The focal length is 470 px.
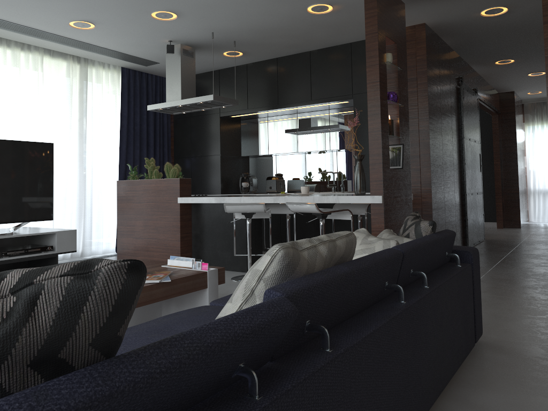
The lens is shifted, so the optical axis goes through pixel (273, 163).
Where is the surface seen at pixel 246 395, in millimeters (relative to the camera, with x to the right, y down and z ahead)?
(-53, 443, 901)

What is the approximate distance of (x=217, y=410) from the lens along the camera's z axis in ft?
2.79

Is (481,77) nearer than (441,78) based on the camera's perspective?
No

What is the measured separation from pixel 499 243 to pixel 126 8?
18.5ft

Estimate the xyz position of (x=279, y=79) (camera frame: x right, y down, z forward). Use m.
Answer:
(0.07, -1.10, 6.19)

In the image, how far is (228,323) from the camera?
33.8 inches

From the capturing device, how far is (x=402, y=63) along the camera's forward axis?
4308mm

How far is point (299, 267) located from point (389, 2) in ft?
11.4

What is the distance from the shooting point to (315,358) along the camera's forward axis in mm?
1098

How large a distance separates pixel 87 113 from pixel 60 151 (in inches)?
25.2

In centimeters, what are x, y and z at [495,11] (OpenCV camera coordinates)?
(220, -151, 470)

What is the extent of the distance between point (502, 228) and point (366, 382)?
27.7ft

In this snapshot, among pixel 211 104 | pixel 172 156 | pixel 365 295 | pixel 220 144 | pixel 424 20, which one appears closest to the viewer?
pixel 365 295

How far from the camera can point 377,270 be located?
1.52 m

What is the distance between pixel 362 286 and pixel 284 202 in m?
2.81

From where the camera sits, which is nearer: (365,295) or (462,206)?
(365,295)

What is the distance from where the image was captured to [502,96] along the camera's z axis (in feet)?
29.3

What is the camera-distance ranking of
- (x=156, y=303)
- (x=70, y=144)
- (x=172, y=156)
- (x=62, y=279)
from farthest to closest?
(x=172, y=156) > (x=70, y=144) > (x=156, y=303) > (x=62, y=279)

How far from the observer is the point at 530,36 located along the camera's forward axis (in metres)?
5.56

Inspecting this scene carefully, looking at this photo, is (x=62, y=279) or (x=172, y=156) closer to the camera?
(x=62, y=279)

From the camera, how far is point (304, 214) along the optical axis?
5910 millimetres

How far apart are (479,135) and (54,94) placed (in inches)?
231

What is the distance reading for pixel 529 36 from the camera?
18.2 ft
